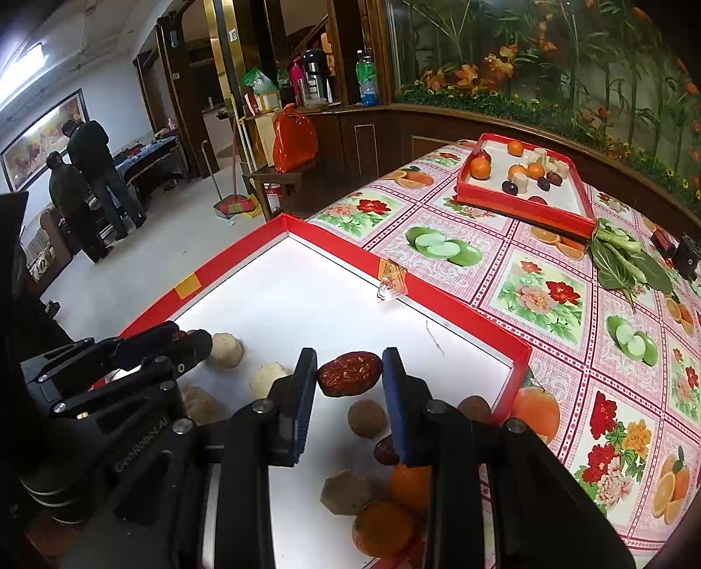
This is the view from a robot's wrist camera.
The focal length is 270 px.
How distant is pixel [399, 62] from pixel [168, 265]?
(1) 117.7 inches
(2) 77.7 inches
(2) 77.7 inches
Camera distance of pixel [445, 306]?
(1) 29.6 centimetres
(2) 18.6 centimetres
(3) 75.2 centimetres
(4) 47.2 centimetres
(2) 18.6 centimetres
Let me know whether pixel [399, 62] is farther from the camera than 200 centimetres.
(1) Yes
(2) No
(2) No
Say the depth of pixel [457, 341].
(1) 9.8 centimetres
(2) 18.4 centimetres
(2) 18.4 centimetres
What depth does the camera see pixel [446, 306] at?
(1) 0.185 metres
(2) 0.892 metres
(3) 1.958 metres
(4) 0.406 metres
(1) 0.185 metres
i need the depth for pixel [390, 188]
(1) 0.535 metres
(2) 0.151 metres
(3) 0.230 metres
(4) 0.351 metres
(4) 0.351 metres
